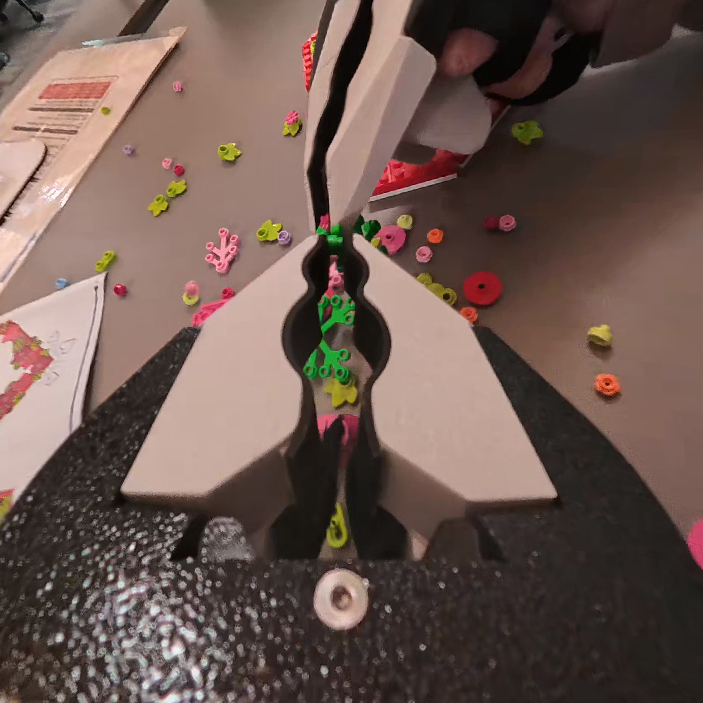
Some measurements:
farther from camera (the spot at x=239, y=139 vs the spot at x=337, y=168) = The spot at x=239, y=139.
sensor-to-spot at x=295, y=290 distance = 4.1 inches.
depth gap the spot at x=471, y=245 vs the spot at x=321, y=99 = 1.9 inches.
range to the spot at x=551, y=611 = 2.1 inches.
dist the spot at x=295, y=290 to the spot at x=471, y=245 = 5.0 inches.
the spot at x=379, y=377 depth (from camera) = 3.4 inches.
